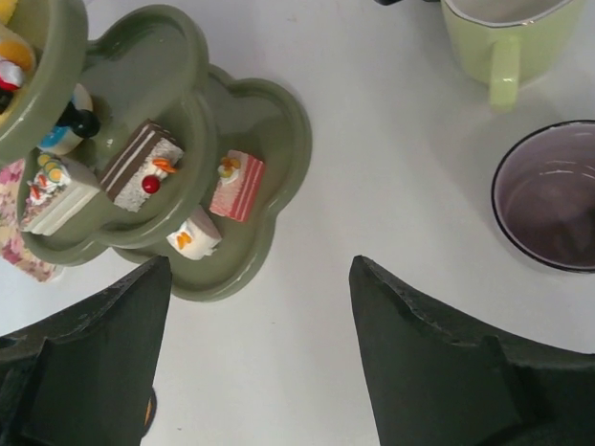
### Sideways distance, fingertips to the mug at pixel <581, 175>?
0.228 m to the right.

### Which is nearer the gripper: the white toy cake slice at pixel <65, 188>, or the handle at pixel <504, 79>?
The handle.

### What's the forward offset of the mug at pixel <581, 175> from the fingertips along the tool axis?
0.124 m.

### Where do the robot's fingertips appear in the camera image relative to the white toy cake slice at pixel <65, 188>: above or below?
Below.

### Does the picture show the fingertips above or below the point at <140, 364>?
Above.

